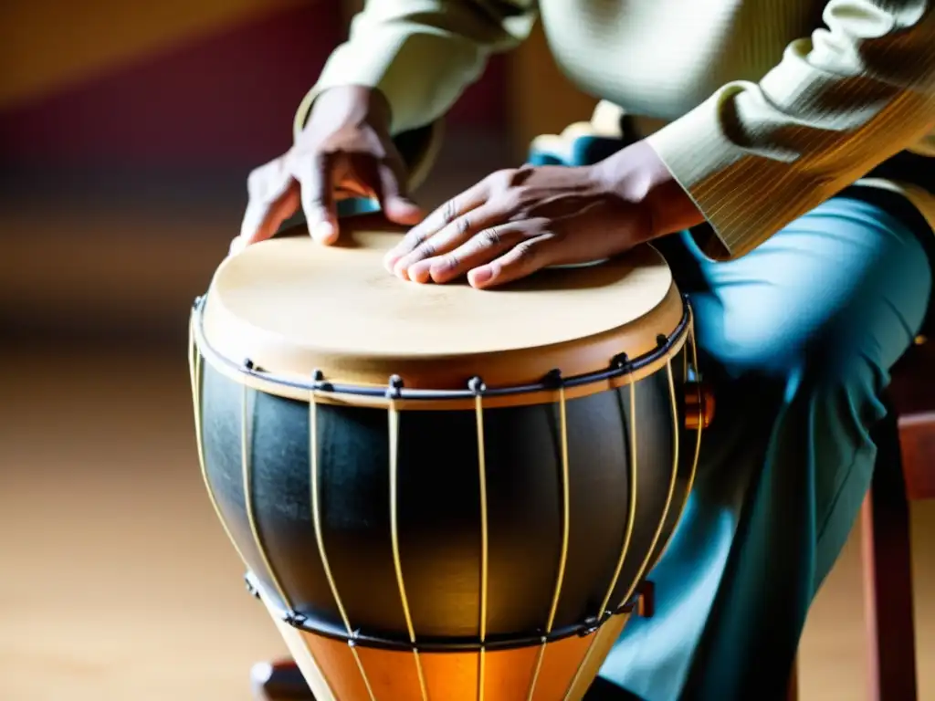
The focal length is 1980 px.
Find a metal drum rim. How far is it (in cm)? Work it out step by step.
Pixel: (442, 398)
Opposite edges: (210, 364), (677, 350)
Span in the image = √((677 − 210)² + (364 − 350)²) = 467 px
Real span ≈ 30.2 cm
Distance from the camera = focal length × real span / span in the image = 1980 × 30.2 / 467 = 128.0 cm
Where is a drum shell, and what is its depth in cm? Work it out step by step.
Pixel: (451, 508)
Opposite edges: (219, 508), (683, 501)
Span in the image = √((683 − 219)² + (508 − 501)²) = 464 px
Real span ≈ 30.9 cm
Distance from the camera = focal length × real span / span in the image = 1980 × 30.9 / 464 = 131.9 cm
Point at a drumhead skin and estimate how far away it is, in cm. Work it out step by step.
Pixel: (427, 319)
Opposite edges: (203, 312), (682, 319)
Span in the image = √((682 − 203)² + (319 − 312)²) = 479 px
Real span ≈ 32.0 cm
Distance from the camera = focal length × real span / span in the image = 1980 × 32.0 / 479 = 132.3 cm
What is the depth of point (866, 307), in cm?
146.2
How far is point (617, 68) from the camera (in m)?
1.60
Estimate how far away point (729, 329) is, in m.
1.48
